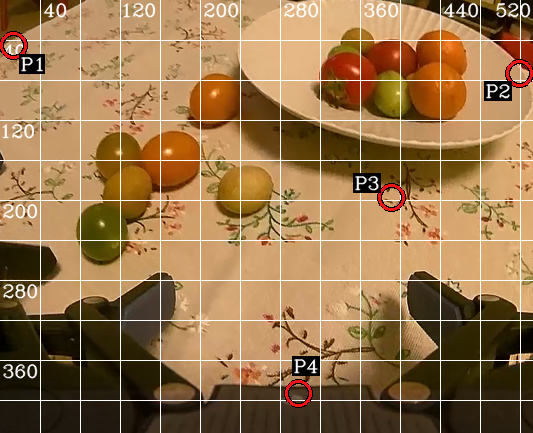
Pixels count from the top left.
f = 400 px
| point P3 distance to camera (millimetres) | 210 |
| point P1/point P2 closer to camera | point P2 |
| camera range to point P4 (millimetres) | 56 |
